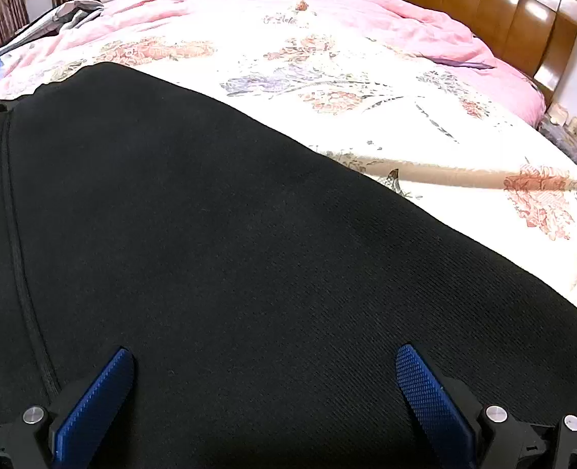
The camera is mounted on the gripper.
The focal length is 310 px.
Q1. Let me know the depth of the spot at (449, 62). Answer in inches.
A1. 29.5 inches.

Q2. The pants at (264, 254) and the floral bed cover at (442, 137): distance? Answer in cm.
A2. 19.8 centimeters.

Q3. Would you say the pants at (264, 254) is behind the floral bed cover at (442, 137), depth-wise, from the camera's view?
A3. No.

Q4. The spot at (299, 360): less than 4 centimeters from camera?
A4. No.

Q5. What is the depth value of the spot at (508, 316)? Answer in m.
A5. 0.105 meters.

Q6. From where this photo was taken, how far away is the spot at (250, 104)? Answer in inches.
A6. 9.8 inches.

